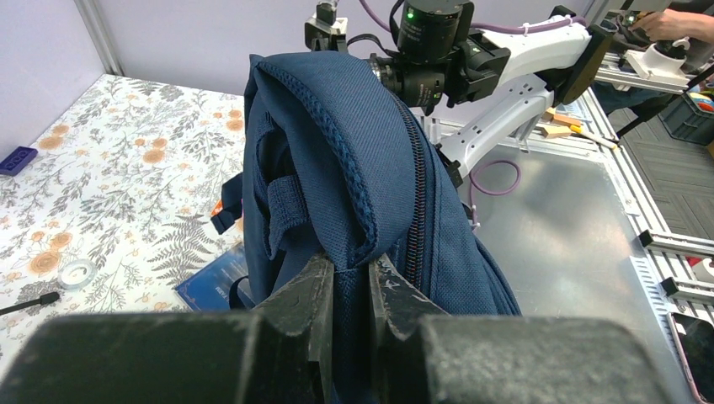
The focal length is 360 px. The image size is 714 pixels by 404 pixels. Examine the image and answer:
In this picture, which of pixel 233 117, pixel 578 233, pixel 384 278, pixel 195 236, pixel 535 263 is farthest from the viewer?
pixel 233 117

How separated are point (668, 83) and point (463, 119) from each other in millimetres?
808

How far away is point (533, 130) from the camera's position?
0.947m

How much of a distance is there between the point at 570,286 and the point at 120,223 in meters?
0.810

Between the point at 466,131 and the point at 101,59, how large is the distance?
0.870 metres

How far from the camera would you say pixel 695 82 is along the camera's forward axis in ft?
3.839

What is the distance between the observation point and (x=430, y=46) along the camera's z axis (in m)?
0.364

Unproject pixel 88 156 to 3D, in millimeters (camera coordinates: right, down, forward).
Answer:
(-534, -98, 709)

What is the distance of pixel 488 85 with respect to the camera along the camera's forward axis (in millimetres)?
430

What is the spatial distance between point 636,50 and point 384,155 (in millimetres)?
1552

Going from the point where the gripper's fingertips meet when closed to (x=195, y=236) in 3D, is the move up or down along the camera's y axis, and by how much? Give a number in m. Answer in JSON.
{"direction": "down", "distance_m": 0.034}

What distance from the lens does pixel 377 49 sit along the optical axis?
0.804m

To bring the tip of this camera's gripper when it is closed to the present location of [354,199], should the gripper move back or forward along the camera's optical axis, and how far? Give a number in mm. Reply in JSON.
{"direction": "back", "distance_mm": 30}

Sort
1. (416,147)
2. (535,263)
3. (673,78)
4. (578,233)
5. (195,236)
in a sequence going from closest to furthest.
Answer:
(416,147)
(195,236)
(535,263)
(578,233)
(673,78)

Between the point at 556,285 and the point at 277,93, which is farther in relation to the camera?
the point at 556,285

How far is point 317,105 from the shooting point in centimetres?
13.2

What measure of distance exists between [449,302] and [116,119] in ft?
2.896

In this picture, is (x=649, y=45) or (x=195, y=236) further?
(x=649, y=45)

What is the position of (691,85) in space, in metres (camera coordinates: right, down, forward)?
(1.088, -0.394, 1.172)

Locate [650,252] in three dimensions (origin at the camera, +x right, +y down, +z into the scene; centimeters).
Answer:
(59.7, 9.6, 73.3)

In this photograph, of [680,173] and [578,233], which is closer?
[578,233]

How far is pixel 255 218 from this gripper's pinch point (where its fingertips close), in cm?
5.5

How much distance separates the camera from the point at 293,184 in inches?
5.62

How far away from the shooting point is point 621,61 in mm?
1255

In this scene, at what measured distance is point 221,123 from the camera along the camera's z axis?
32.28 inches

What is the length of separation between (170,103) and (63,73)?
0.208m

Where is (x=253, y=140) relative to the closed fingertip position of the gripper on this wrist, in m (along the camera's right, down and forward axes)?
(-0.048, -0.049, 0.022)
